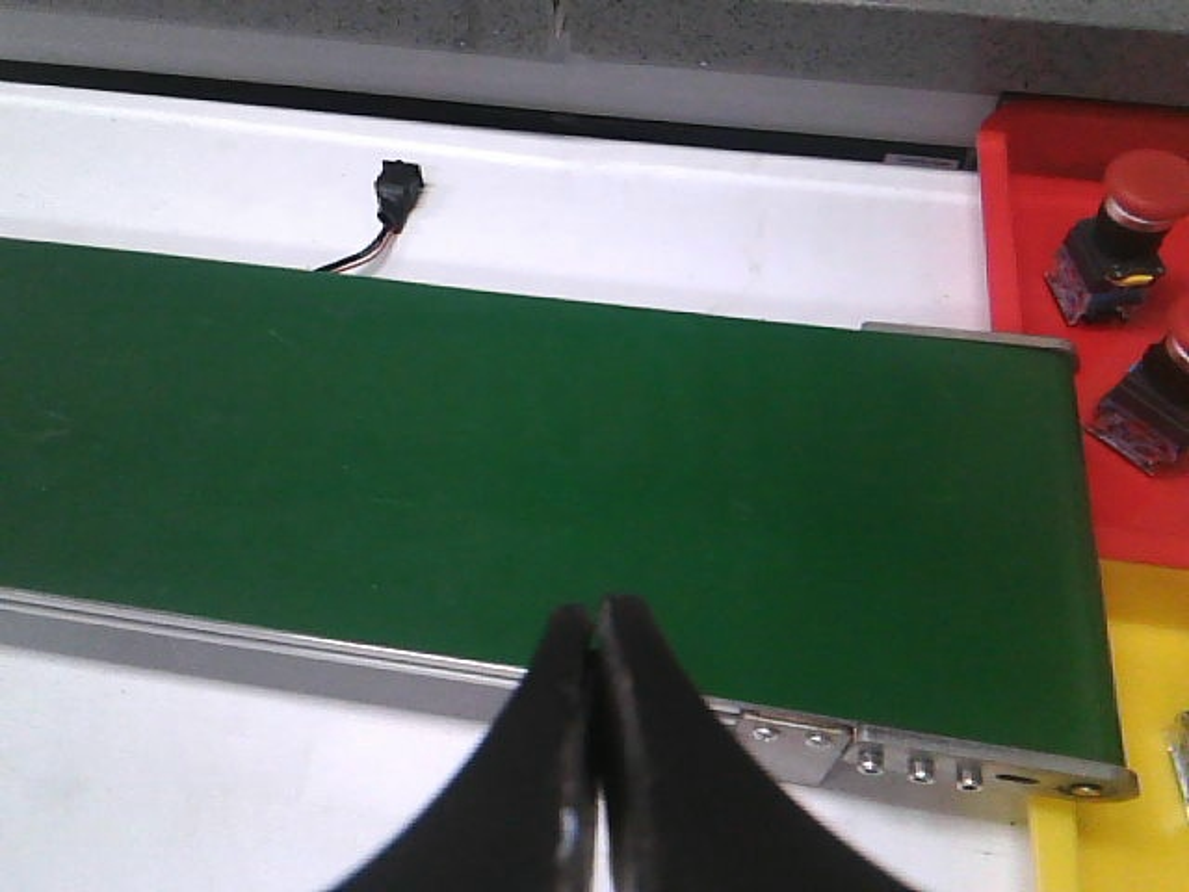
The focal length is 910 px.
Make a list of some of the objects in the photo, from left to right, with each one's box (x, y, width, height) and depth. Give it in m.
green metal panel: [0, 242, 1122, 522], 0.302 m
black cable connector: [316, 160, 108, 113], 0.479 m
red plastic bin: [977, 98, 212, 469], 0.471 m
yellow plastic bin: [1029, 561, 160, 331], 0.309 m

